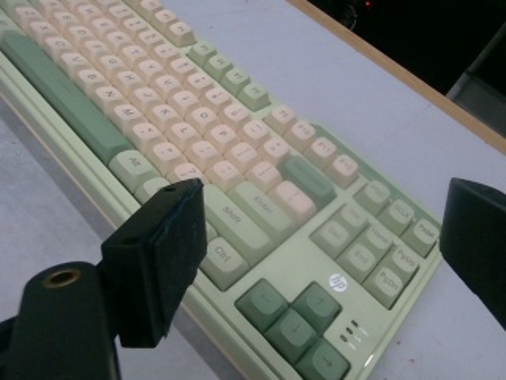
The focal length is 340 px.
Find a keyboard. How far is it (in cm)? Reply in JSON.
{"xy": [149, 114], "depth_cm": 21.0}
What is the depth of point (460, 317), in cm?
22.5
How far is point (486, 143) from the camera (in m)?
0.400
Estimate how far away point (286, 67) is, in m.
0.363
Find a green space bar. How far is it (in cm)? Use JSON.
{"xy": [103, 138], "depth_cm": 18.5}
